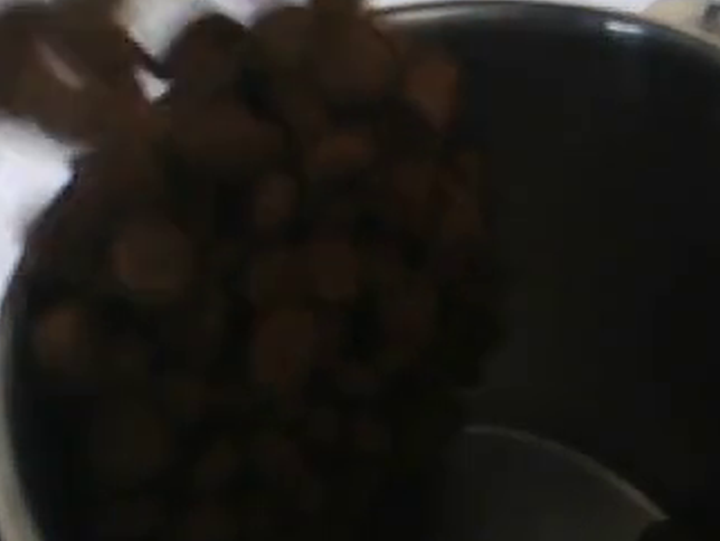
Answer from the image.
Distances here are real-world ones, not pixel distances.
Question: Checking: how far is the spot at pixel (x=1, y=392) from the spot at pixel (x=59, y=345)?
Answer: 8 mm

Question: Tell me how far into the scene the spot at pixel (x=582, y=133) sits, measured from the camera.
a) 417 mm
b) 59 mm
c) 113 mm
d) 217 mm
Answer: c) 113 mm

Question: Find the distance between the spot at pixel (x=59, y=345) and the camera.
a) 92 mm
b) 46 mm
Answer: a) 92 mm

